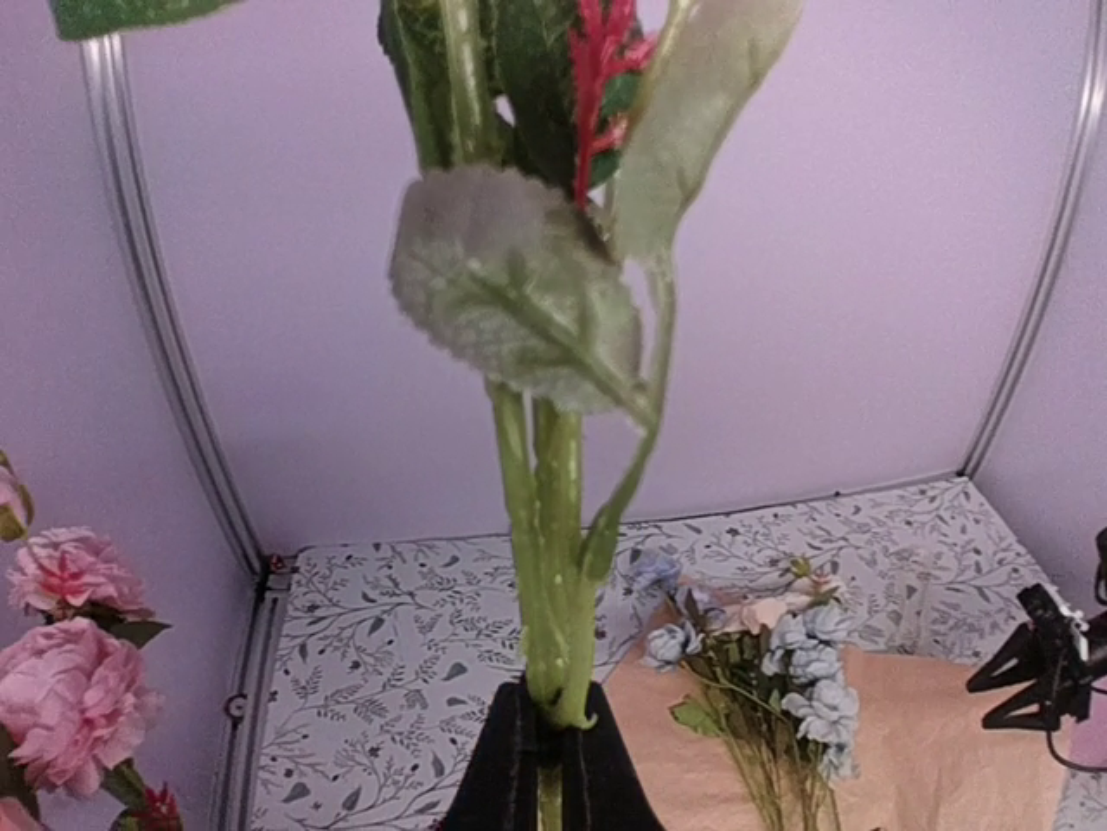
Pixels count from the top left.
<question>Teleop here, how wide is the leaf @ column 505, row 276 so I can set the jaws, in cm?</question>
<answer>1.9 centimetres.</answer>
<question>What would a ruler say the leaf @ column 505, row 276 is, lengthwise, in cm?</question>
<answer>2.8 centimetres.</answer>
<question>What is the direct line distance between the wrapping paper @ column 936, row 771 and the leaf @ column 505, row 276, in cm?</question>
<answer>66.9 centimetres.</answer>
